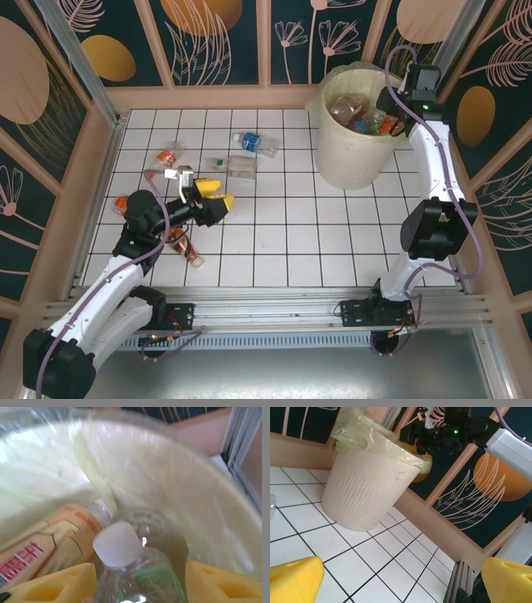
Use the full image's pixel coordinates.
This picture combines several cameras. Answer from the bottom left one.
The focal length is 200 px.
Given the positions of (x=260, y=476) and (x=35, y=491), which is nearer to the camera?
(x=35, y=491)

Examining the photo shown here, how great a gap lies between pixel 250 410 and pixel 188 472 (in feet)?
1.06

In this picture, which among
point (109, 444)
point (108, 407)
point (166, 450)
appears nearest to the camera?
point (166, 450)

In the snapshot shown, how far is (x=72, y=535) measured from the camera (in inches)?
6.56

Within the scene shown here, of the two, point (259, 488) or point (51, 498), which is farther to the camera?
point (259, 488)

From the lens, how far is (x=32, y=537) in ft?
0.51

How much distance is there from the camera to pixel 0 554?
144 millimetres

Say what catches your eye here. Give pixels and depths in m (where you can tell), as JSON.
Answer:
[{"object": "white-capped bottle", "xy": [119, 545]}, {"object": "orange-labelled bottle", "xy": [41, 558], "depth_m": 0.147}]

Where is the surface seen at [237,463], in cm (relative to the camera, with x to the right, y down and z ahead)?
(25.2, -9.8, 45.3)

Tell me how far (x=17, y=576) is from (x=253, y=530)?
146 mm

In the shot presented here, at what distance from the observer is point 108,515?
0.20m

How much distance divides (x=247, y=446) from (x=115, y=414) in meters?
0.38

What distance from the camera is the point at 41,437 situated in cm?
15.4

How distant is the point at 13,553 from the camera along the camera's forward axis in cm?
14.5

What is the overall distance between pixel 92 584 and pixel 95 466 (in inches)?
4.11

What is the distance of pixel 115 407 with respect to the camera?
0.32m

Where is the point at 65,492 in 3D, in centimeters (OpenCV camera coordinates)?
(-6.6, -1.3, 20.2)

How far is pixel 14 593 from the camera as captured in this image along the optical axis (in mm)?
65
